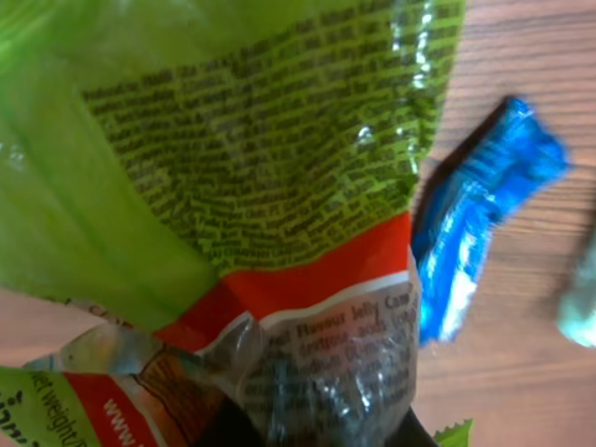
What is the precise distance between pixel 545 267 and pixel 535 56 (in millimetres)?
151

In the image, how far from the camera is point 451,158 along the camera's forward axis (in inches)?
10.53

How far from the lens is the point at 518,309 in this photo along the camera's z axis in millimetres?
309

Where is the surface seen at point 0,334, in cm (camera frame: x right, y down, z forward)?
(-22.9, 8.6, 31.3)

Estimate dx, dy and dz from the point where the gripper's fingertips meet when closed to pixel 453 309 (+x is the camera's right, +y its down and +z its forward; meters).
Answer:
(0.105, 0.025, 0.177)

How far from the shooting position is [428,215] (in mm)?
263

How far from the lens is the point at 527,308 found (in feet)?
1.012

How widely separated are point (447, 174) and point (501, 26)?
0.094 meters

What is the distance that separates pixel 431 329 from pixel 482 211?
0.090 metres

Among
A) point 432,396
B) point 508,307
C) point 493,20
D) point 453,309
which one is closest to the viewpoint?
point 493,20

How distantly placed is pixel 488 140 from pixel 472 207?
0.042m

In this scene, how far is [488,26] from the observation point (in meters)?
0.240

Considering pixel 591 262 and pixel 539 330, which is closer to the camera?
pixel 591 262

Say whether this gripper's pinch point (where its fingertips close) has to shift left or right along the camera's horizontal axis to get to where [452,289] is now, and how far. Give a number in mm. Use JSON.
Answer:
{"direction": "right", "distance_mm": 102}

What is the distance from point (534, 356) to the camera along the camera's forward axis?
0.324 meters

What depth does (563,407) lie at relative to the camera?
1.127 feet

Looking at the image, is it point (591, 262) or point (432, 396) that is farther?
point (432, 396)

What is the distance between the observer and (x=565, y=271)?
297 mm

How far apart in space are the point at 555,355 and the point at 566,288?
65 millimetres

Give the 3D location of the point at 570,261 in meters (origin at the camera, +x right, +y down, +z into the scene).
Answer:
(0.204, 0.028, 0.294)

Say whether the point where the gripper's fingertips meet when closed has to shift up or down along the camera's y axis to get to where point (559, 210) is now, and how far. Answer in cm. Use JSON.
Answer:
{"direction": "up", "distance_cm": 4.3}

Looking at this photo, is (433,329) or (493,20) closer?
(493,20)

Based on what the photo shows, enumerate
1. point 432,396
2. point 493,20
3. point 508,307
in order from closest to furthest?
point 493,20 → point 508,307 → point 432,396

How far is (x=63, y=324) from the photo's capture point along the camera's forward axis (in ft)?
1.016

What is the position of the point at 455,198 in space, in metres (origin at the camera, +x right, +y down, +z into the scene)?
(0.098, -0.016, 0.248)

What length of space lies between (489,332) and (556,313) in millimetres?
54

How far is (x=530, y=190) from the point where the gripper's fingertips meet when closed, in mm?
216
